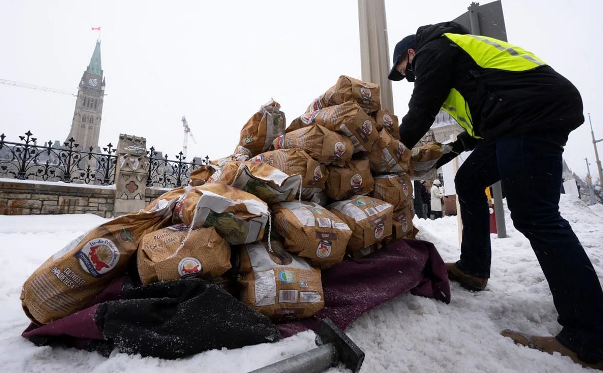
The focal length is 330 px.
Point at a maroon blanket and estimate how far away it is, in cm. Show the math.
Position in the image: (338, 294)
Opposite edges: (25, 333), (444, 270)
Span in the image = sqrt((444 - 25)^2 + (333 - 270)^2) = 424 px
Real span ≈ 139.2 cm
Depth = focal length * real span / span in the image = 330 * 139.2 / 424 = 108.3 cm
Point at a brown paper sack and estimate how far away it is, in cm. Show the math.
Position in the image: (90, 262)
Opposite edges: (25, 313), (181, 192)
Span in the image = sqrt((181 - 25)^2 + (313 - 192)^2) = 197 px
Real span ≈ 50.4 cm
Depth = focal length * real span / span in the image = 330 * 50.4 / 197 = 84.4 cm
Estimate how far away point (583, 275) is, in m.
0.874
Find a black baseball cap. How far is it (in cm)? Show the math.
Position in the image: (400, 53)
Opposite edges: (391, 80), (409, 35)
Span in the image = sqrt((409 - 391)^2 + (80 - 35)^2) = 48 px
Real span ≈ 19.4 cm
Depth = focal length * real span / span in the image = 330 * 19.4 / 48 = 133.4 cm
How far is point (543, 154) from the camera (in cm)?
91.7
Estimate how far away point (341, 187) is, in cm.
123.8
